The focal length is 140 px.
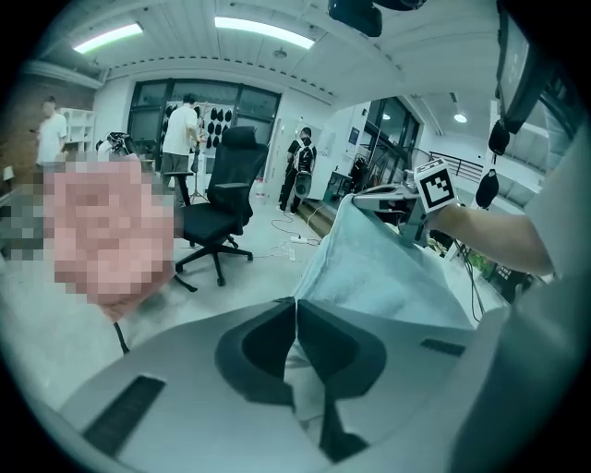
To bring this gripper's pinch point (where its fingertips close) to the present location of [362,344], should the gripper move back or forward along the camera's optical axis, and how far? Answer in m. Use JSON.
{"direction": "back", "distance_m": 0.057}

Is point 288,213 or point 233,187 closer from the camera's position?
point 233,187

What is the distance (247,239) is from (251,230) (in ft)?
0.806

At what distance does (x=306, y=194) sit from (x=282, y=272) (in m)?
1.567

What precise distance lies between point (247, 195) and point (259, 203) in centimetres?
183.4

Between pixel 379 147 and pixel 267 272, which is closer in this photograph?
pixel 267 272

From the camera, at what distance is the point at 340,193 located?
3806 millimetres

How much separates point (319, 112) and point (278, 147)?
4.868 ft

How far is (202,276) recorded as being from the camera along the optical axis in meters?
0.950

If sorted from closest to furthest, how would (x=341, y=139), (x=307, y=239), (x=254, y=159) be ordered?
(x=254, y=159) < (x=307, y=239) < (x=341, y=139)

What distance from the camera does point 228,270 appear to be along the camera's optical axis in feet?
3.581

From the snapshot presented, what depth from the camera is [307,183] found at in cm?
228.6

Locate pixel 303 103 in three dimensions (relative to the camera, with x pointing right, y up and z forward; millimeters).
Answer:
(200, 2904, 2450)

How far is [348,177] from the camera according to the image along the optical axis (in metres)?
3.525

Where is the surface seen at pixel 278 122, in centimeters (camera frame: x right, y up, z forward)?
(-32.3, 224.9, 237.4)

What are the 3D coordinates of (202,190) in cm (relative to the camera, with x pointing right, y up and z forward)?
(-180.7, 84.2, 239.9)

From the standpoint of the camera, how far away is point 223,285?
93.8cm

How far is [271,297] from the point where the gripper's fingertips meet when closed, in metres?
0.974

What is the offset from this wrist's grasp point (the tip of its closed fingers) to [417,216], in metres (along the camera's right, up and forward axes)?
(0.213, 0.083, 0.091)

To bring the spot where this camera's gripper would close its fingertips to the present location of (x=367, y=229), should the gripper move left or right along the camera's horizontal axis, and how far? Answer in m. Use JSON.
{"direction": "right", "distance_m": 0.132}

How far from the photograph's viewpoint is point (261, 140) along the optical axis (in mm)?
2862

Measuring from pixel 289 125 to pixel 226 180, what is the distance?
85.06 inches

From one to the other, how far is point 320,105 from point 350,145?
1308 millimetres

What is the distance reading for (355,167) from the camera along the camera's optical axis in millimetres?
3620

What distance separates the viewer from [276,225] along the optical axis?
205.1cm

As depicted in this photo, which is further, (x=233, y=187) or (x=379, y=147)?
(x=379, y=147)

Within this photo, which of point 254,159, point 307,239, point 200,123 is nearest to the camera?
point 254,159
